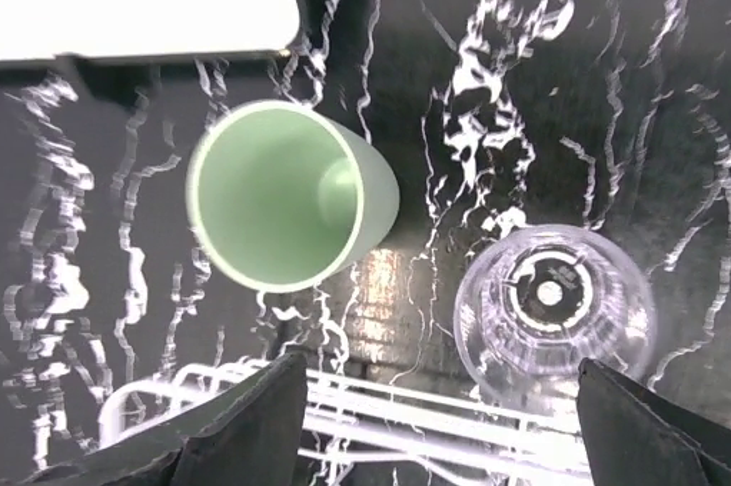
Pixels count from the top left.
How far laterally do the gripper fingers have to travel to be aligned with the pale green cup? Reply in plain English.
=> Something like 8 centimeters left.
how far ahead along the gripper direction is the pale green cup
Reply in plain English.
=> 15 centimeters or so.
